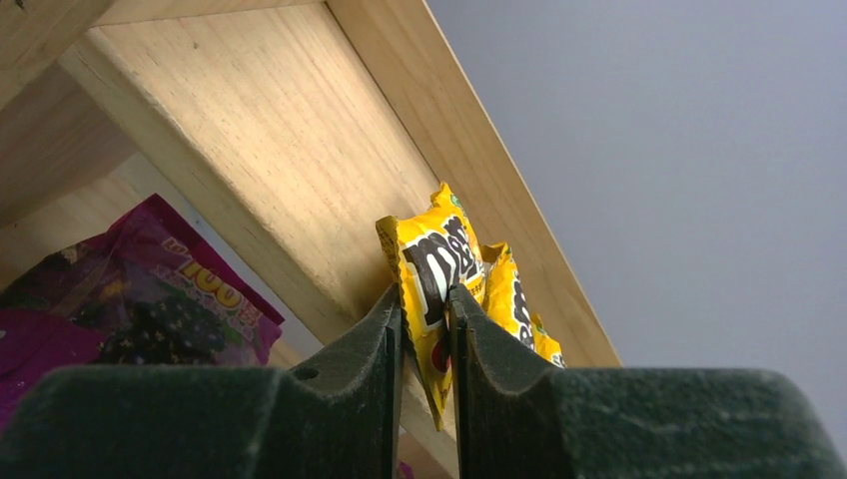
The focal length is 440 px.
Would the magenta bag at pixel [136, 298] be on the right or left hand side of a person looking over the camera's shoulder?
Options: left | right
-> left
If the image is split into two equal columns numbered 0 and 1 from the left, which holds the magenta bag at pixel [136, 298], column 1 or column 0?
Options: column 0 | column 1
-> column 0
